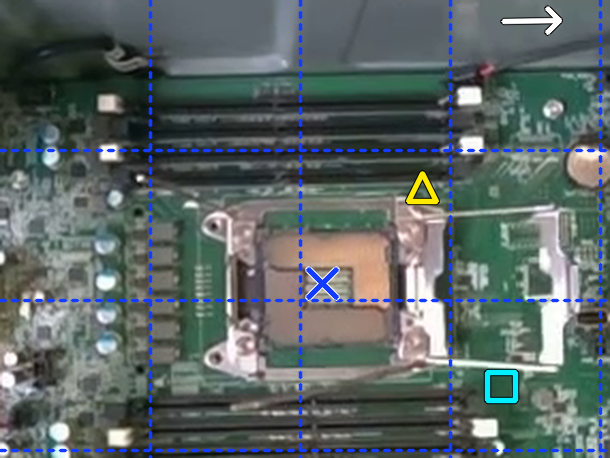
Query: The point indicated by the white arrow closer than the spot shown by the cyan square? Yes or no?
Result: Yes.
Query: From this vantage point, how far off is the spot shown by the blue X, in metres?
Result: Roughly 0.358 m.
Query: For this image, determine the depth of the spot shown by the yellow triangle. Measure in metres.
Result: The depth is 0.363 m.
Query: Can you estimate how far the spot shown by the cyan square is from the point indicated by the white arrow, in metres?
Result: It's about 0.153 m.
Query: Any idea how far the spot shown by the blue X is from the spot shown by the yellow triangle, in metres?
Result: About 0.059 m apart.
